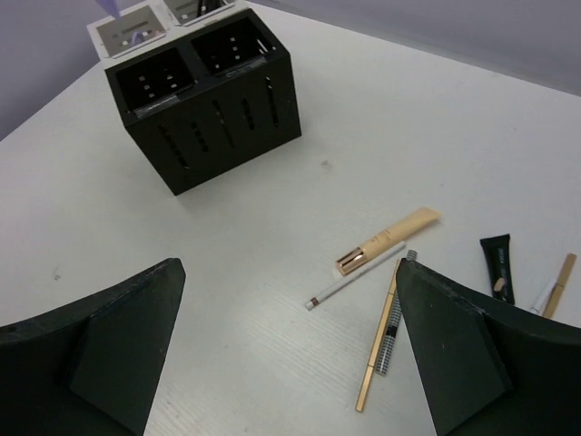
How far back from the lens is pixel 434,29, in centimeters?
54.4 centimeters

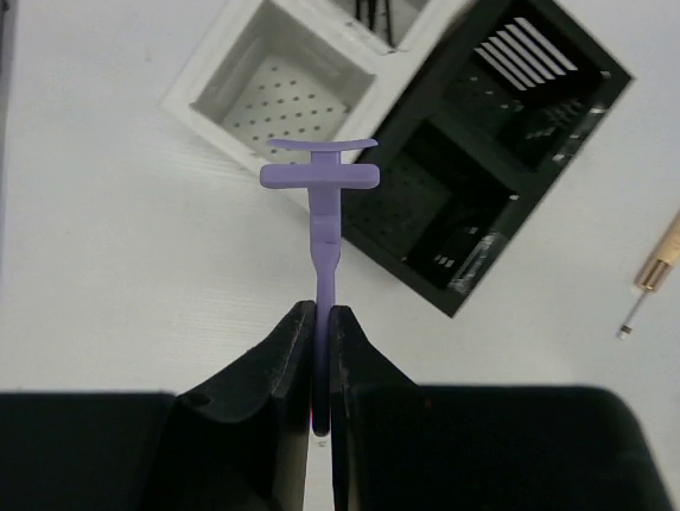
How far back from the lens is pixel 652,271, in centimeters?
43.1 centimeters

